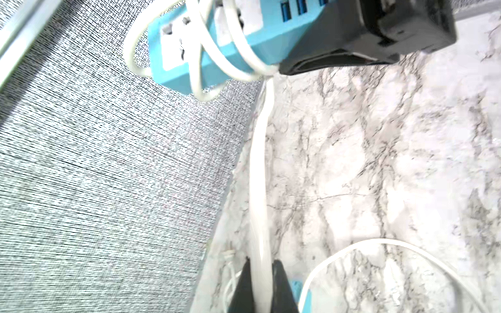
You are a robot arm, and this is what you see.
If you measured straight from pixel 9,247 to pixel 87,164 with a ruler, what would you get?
15.3 centimetres.
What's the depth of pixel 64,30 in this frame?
37.6 centimetres.
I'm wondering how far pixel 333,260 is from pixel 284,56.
34.2 centimetres.
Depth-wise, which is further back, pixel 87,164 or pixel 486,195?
Pixel 87,164.
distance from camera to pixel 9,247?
35.8 centimetres.
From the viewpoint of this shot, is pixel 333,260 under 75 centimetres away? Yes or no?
Yes.
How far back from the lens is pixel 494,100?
30.1 centimetres.
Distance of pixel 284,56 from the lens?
13.3 centimetres.
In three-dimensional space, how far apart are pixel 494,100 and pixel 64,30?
69.4 centimetres.
